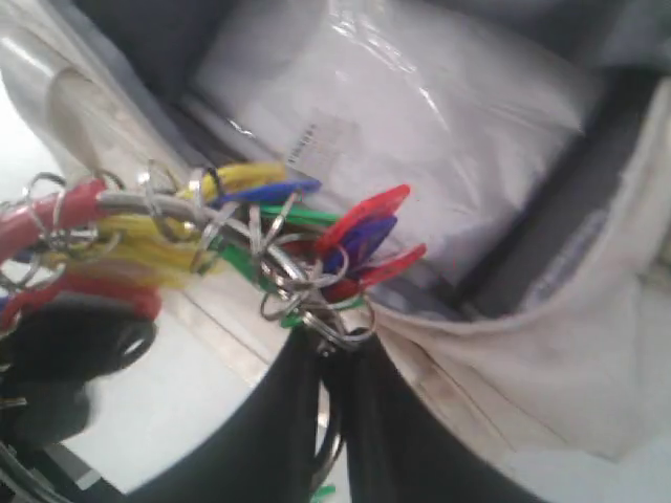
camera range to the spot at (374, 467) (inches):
2.7
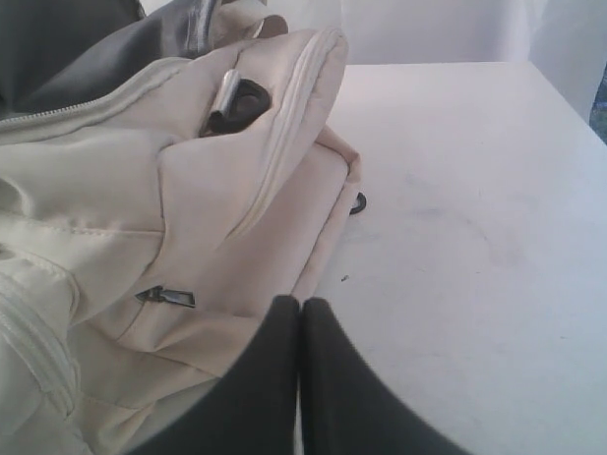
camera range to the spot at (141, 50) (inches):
12.4
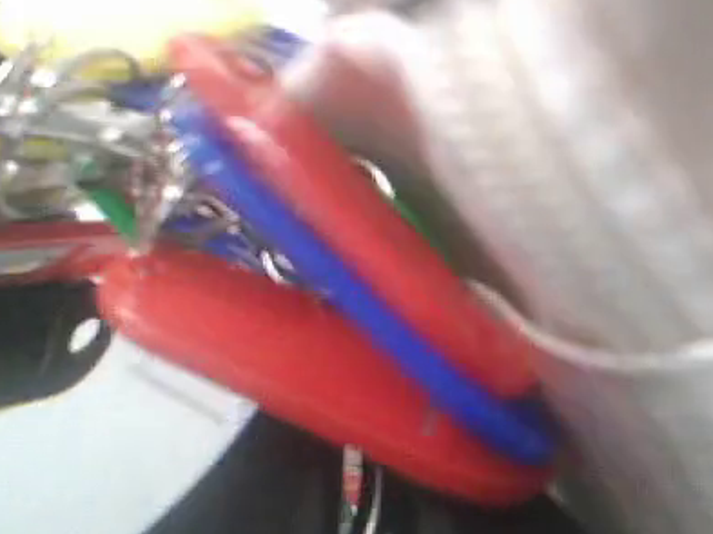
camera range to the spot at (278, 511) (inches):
3.1
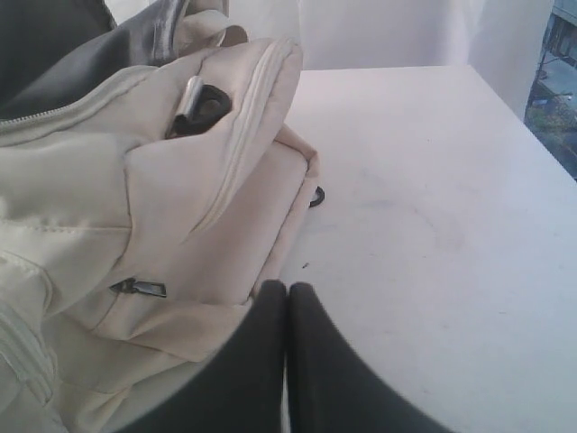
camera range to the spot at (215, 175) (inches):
8.3
